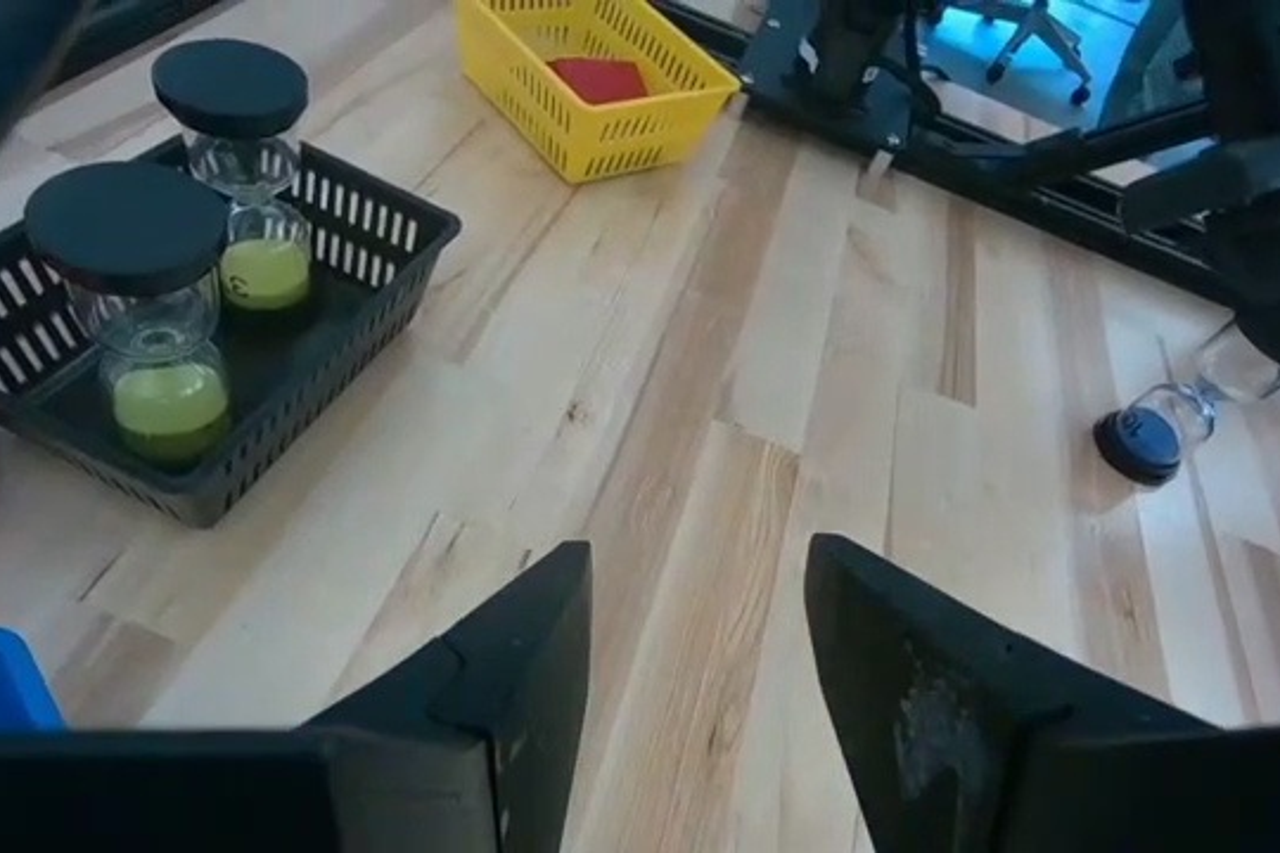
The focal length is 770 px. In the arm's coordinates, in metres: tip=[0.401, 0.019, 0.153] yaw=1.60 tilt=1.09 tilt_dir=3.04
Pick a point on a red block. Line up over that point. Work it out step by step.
Red block: pixel (603, 81)
Spot straight below the gripper: (541, 848)
Gap right in the picture ≈ -0.004 m
Gap up in the picture ≈ 0.401 m
Picture right, in the arm's axes = (cos(yaw), sin(yaw)) = (cos(1.60), sin(1.60)) = (-0.029, 1.000)
Picture up, in the arm's axes = (-sin(yaw), cos(yaw)) = (-1.000, -0.029)
Move = gap right × picture right + gap up × picture up = -0.004 × (-0.029, 1.000) + 0.401 × (-1.000, -0.029) = (-0.401, -0.016) m
New position = tip + move = (0.401, 0.019) + (-0.401, -0.016) = (0.000, 0.003) m
Distance to move = √((-0.401)² + (-0.016)²) = 0.401 m
Already lined up (within 0.02 m)? 0.401 ≥ 0.02, so no
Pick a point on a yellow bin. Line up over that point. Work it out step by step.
Yellow bin: pixel (603, 140)
Spot straight below the gripper: (541, 848)
Gap right in the picture ≈ -0.001 m
Gap up in the picture ≈ 0.333 m
Picture right, in the arm's axes = (cos(yaw), sin(yaw)) = (cos(1.60), sin(1.60)) = (-0.029, 1.000)
Picture up, in the arm's axes = (-sin(yaw), cos(yaw)) = (-1.000, -0.029)
Move = gap right × picture right + gap up × picture up = -0.001 × (-0.029, 1.000) + 0.333 × (-1.000, -0.029) = (-0.333, -0.011) m
New position = tip + move = (0.401, 0.019) + (-0.333, -0.011) = (0.068, 0.008) m
Distance to move = √((-0.333)² + (-0.011)²) = 0.333 m
Already lined up (within 0.02 m)? 0.333 ≥ 0.02, so no
